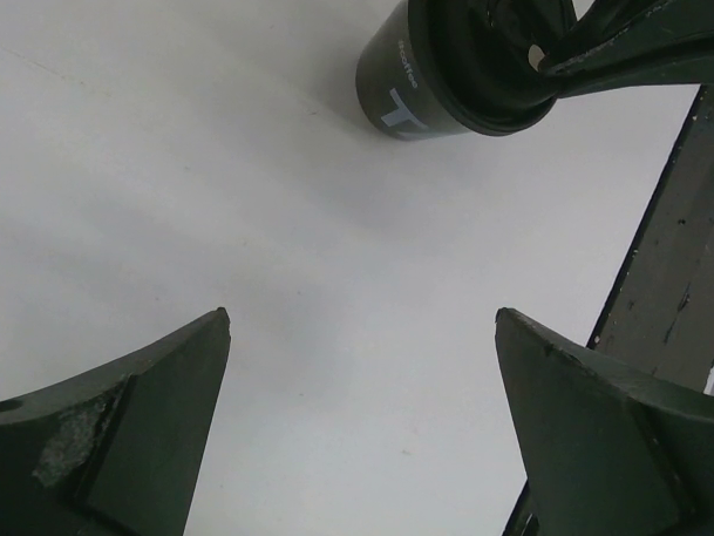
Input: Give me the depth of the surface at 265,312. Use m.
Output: about 0.263 meters
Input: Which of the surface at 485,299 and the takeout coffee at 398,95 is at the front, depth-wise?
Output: the takeout coffee at 398,95
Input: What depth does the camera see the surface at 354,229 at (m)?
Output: about 0.281 meters
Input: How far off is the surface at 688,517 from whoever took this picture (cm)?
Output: about 6.4 centimeters
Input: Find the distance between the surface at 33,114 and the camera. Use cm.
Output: about 23.0 centimeters
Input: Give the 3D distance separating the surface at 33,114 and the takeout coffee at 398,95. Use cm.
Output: about 18.3 centimeters
